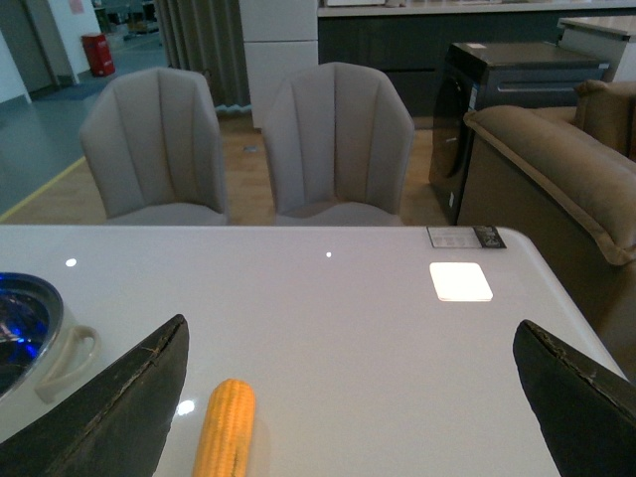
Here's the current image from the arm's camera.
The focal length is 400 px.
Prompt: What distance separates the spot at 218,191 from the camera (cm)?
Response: 134.5

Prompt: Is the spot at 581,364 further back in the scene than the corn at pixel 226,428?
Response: nope

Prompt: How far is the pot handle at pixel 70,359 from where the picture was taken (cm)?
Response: 37.8

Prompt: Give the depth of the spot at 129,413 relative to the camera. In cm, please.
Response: 7.4

